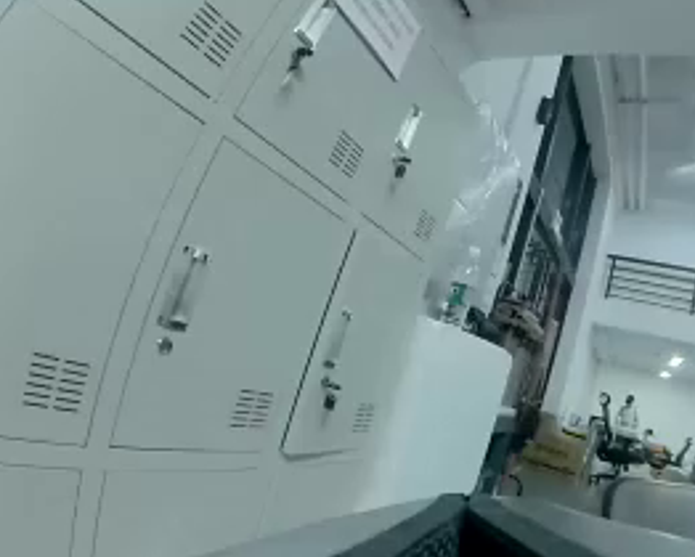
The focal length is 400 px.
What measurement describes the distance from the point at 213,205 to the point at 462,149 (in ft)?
2.234

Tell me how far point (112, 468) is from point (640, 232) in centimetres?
614.1

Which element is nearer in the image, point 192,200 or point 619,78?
point 192,200

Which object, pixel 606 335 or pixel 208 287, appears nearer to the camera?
pixel 208 287

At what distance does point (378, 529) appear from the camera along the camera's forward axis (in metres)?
0.086

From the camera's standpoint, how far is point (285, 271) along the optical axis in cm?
64.9

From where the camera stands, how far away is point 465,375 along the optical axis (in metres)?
1.093

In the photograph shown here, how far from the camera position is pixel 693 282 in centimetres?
414.2

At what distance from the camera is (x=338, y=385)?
0.721 meters

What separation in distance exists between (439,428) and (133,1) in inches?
42.69

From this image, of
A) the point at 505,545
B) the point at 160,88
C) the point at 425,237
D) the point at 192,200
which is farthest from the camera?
the point at 425,237

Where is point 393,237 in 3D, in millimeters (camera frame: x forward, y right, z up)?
(835, 94, 86)

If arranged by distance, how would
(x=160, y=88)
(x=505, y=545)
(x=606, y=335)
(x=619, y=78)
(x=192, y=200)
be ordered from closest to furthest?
1. (x=505, y=545)
2. (x=160, y=88)
3. (x=192, y=200)
4. (x=619, y=78)
5. (x=606, y=335)

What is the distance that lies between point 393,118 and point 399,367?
549mm

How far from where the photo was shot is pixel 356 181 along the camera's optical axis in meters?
0.728

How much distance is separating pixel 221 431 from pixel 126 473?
15.1 cm

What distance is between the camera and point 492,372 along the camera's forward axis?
1.187 meters

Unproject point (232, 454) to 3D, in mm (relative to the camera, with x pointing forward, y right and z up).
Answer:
(616, -191, -273)

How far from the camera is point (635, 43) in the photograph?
123.4 cm

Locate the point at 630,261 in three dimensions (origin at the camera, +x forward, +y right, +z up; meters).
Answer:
(4.578, 3.806, 0.282)

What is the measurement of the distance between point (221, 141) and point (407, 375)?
0.660 meters

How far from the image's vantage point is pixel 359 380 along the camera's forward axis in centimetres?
82.3

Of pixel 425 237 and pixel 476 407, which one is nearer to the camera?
pixel 425 237
